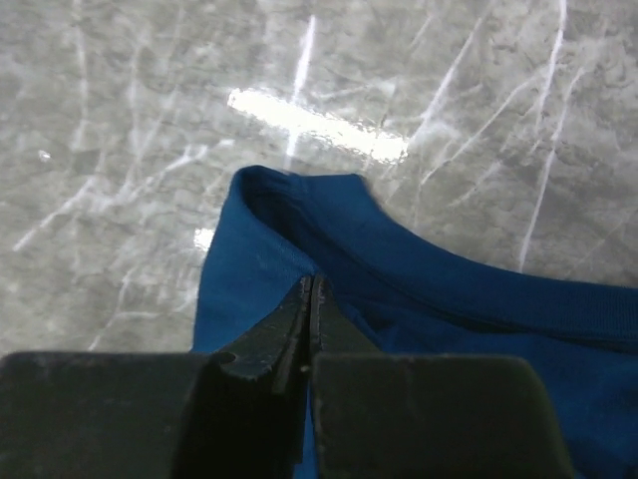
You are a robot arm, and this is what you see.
Q: Between the spot at 582,319 and the spot at 343,329, what's closest to the camera?
A: spot at 343,329
Q: Work out whether the spot at 585,172 or the spot at 152,134 is the more distant one.
A: spot at 152,134
Q: Between the spot at 174,344 and the spot at 418,297, which is nearer the lens?
A: spot at 418,297
Q: Find the depth of the spot at 188,207. In millimeters, please.
A: 202
